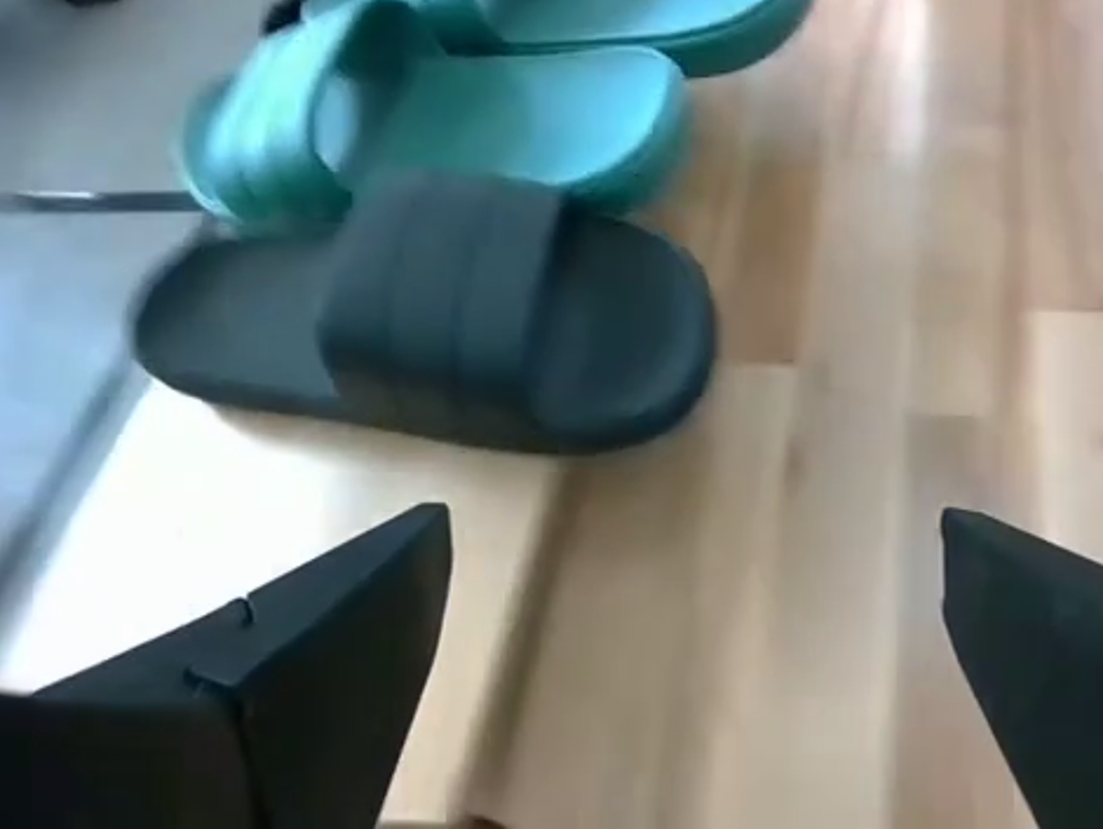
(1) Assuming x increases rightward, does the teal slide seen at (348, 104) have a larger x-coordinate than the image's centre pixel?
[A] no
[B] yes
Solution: [A] no
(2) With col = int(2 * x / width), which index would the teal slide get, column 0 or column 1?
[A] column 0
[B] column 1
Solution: [A] column 0
